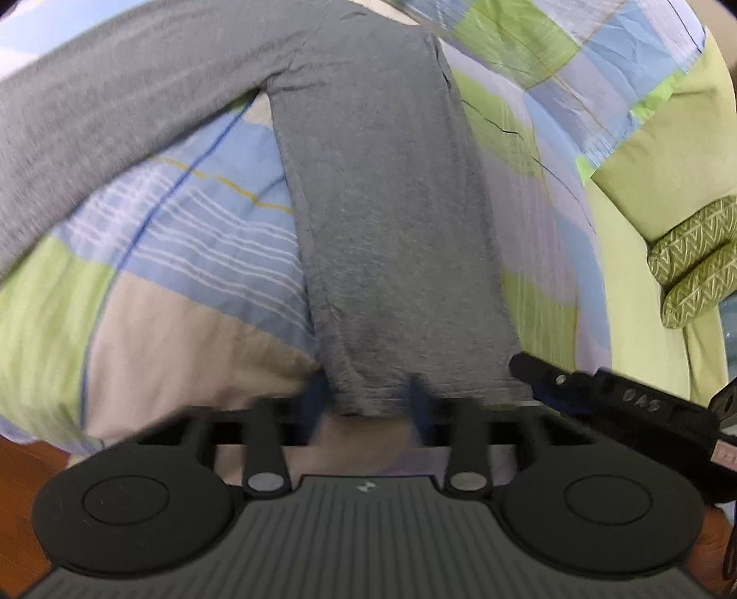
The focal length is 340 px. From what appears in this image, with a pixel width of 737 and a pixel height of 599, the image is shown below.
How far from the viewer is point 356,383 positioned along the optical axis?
0.514ft

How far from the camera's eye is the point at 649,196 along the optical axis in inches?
21.77

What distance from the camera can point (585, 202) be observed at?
16.10 inches

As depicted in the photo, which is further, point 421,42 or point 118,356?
point 421,42

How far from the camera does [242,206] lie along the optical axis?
0.531ft

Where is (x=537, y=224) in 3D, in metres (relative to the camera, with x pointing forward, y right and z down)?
(0.300, 0.162, -0.079)

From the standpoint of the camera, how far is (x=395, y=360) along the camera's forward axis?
0.557ft

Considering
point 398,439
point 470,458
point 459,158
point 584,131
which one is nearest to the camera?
point 470,458

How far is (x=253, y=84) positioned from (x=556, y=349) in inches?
12.00

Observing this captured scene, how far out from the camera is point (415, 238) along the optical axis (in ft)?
0.68

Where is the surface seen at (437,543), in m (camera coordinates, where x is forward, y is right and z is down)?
(0.046, 0.011, 0.039)

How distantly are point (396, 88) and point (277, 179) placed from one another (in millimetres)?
149

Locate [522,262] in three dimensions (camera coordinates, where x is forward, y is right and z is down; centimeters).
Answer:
(26.5, 12.6, -3.5)

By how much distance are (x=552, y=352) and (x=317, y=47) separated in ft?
1.05

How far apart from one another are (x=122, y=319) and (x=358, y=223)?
132 millimetres

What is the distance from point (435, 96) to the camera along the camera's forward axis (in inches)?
10.53

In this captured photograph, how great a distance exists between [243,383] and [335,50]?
0.27m

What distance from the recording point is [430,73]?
0.28 meters

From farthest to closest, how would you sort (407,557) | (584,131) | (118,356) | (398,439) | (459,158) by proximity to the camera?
1. (584,131)
2. (459,158)
3. (398,439)
4. (118,356)
5. (407,557)

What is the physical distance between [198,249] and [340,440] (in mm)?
111

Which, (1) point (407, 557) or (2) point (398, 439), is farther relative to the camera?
(2) point (398, 439)

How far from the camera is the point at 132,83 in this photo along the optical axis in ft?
0.46
